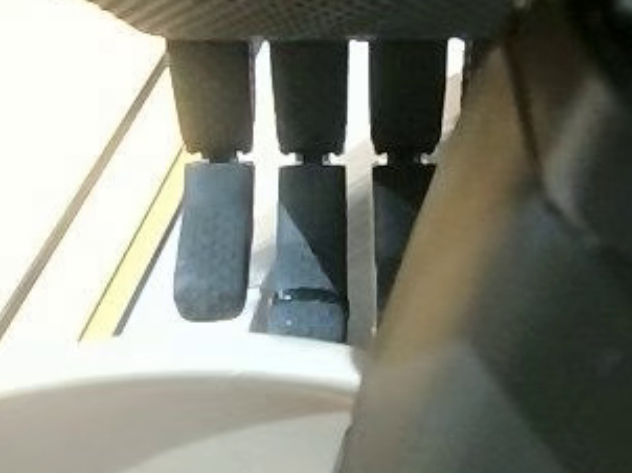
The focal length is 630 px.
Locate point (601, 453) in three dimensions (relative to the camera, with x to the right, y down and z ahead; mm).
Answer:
(27, 21, 60)

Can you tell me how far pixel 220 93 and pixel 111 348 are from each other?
5.2cm

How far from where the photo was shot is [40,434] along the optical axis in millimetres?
121

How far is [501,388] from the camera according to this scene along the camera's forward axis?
6.0 centimetres

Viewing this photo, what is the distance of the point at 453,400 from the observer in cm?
6.4

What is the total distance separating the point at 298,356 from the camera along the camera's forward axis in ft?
0.31

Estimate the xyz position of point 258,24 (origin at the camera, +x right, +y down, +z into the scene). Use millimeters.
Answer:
(-8, -29, 86)

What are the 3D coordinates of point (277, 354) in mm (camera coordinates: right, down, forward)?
(-6, 17, 95)

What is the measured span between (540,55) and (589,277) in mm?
19

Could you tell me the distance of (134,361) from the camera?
0.338ft

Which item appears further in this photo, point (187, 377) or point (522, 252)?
point (187, 377)

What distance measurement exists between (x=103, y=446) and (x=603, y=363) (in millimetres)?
100

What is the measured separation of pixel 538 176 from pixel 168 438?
0.10m

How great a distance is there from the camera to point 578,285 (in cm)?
5.3

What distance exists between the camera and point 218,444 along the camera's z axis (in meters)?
0.12

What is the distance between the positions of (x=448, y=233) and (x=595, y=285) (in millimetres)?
16

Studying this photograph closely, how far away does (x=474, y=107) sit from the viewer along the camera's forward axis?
2.44 inches

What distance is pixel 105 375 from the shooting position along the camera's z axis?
0.348 ft
